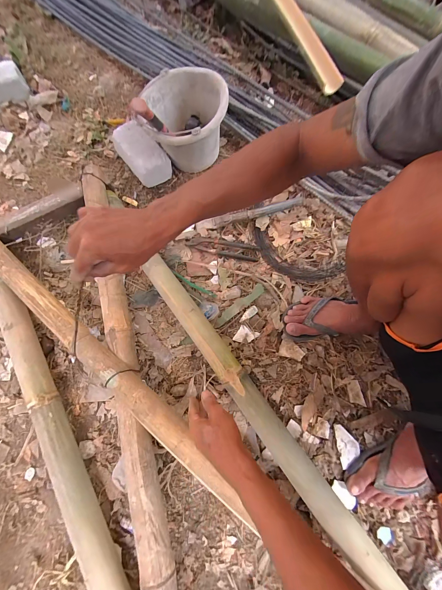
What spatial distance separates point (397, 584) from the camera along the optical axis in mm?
412

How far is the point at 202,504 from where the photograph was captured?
0.51 metres

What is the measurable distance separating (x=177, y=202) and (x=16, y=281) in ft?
1.60

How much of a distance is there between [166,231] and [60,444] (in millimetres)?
514

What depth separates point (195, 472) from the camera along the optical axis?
419 mm

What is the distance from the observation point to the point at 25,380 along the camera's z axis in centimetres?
49.9

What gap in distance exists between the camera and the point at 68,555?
18.65 inches

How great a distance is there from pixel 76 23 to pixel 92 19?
0.07m

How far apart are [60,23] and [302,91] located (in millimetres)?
997

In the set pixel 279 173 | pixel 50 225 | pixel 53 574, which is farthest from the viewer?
pixel 50 225

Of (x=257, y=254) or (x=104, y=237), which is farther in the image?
(x=257, y=254)

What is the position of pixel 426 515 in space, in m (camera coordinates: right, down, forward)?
(0.465, 0.500, 0.513)

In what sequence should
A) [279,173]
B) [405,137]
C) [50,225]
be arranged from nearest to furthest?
[405,137]
[279,173]
[50,225]

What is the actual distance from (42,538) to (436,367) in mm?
879

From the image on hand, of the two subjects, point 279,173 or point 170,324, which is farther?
point 170,324

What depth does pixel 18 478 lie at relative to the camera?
52.4 cm

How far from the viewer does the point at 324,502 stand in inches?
16.98

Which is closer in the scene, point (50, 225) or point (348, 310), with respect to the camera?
point (348, 310)

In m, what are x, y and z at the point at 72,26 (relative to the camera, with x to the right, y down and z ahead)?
(-0.578, -1.038, 0.892)

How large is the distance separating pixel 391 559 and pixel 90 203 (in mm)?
1107

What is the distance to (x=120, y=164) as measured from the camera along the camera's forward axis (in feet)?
2.54

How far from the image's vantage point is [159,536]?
41.1cm

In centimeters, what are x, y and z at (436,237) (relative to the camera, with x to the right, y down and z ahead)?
(18.2, -4.9, 19.6)
